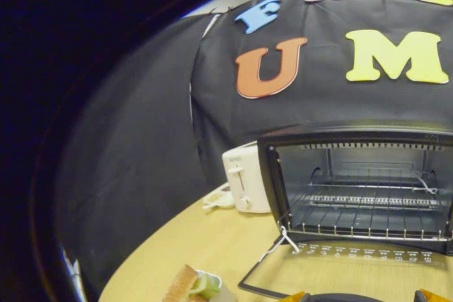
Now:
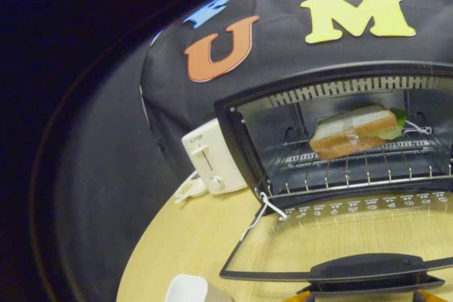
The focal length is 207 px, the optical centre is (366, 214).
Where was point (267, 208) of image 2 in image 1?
[284, 240]
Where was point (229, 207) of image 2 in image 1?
[251, 226]
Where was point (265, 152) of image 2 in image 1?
[292, 189]
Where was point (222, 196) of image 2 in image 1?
[247, 214]
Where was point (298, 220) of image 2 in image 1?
[307, 254]
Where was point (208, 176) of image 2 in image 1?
[238, 195]
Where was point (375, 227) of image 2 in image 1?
[369, 272]
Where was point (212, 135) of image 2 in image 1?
[249, 160]
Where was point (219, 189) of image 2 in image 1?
[246, 208]
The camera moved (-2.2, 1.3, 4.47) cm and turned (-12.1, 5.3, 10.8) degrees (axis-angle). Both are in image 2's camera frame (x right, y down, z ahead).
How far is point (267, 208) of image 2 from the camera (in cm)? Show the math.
In image 1: (284, 240)
Lens distortion: too large to triangulate
Depth ≈ 26.0 cm
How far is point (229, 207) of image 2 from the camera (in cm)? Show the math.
In image 1: (251, 226)
Lens distortion: too large to triangulate
Depth ≈ 30.1 cm
